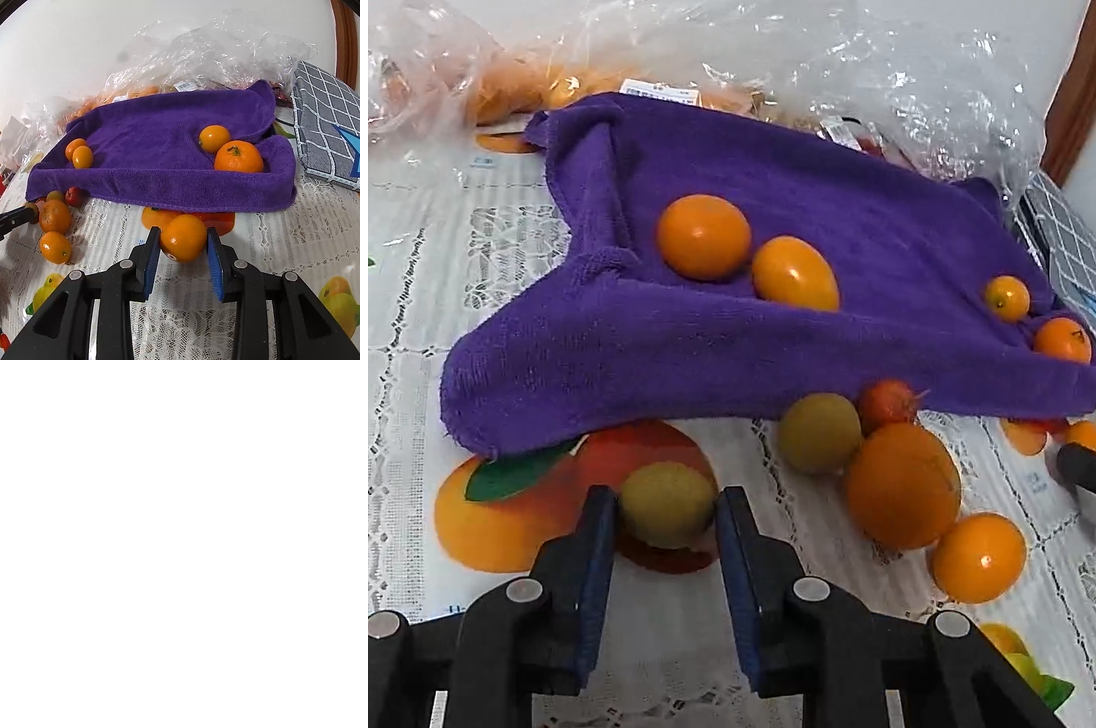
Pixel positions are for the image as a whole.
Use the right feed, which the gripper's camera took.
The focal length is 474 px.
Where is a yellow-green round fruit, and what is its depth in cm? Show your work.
Position in the image: (666, 499)
Endpoints: (667, 461), (667, 548)
Span in the image = 548 - 461 = 87 px
Physical span ~ 2.2 cm
Depth = focal length * physical span / span in the image = 474 * 2.2 / 87 = 12.0 cm
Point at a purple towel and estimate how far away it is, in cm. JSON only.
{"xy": [737, 354], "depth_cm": 14.6}
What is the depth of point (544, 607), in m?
0.073
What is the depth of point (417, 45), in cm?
20.0
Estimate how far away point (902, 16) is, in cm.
35.4
